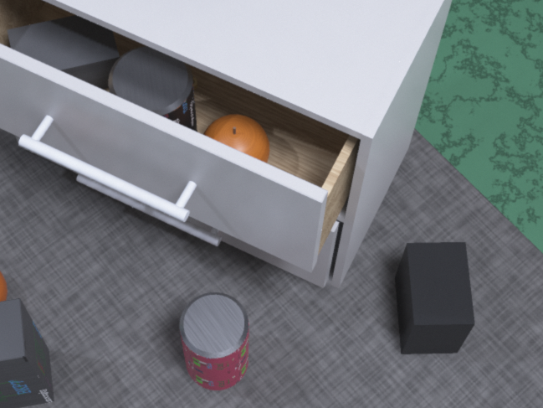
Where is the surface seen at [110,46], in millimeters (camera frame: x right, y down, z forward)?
(-155, -151, 1004)

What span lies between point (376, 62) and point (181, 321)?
12.40 inches

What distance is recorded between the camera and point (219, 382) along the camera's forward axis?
1.061 meters

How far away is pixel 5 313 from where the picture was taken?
958 mm

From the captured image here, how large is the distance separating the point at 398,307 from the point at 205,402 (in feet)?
0.751

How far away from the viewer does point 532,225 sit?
6.465ft

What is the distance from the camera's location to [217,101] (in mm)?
1037

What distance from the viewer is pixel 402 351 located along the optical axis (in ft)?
3.631

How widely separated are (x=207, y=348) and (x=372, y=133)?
27.9 centimetres

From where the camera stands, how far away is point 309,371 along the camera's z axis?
1.104 m

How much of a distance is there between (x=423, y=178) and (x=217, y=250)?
25.3 centimetres

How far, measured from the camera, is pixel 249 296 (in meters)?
1.138

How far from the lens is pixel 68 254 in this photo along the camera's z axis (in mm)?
1154

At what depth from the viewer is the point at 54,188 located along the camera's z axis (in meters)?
1.188

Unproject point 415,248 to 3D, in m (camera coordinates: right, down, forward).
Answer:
(0.146, 0.045, 1.062)

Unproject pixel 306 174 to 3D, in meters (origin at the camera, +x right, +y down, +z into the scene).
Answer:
(0.034, -0.028, 1.005)

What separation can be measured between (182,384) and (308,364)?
0.438ft
